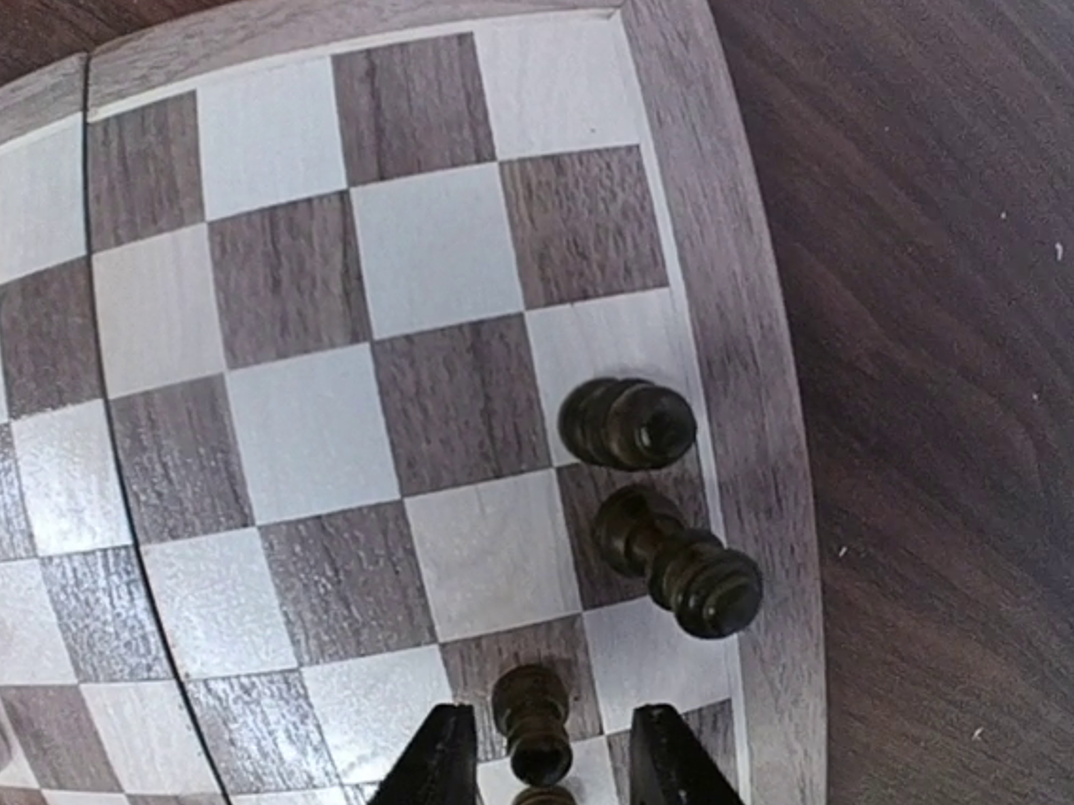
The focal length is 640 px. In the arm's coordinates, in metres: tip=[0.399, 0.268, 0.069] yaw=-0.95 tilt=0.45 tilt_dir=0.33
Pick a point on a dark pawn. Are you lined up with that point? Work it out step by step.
Dark pawn: at (628, 426)
Going straight down, the gripper lands at: (537, 683)
Error right in the image ~ 0.010 m
Error up in the image ~ 0.050 m
Image right, in the arm's axes = (cos(yaw), sin(yaw)) = (cos(-0.95), sin(-0.95)) = (0.582, -0.813)
Image up, in the arm's axes = (-sin(yaw), cos(yaw)) = (0.813, 0.582)
Move = error right * image right + error up * image up = 0.010 * (0.582, -0.813) + 0.050 * (0.813, 0.582) = (0.046, 0.021) m
New position = tip + move = (0.399, 0.268) + (0.046, 0.021) = (0.445, 0.289) m
Length of the move = sqrt(0.046**2 + 0.021**2) = 0.051 m
Lined up (within 0.02 m)? 0.051 >= 0.02, so no
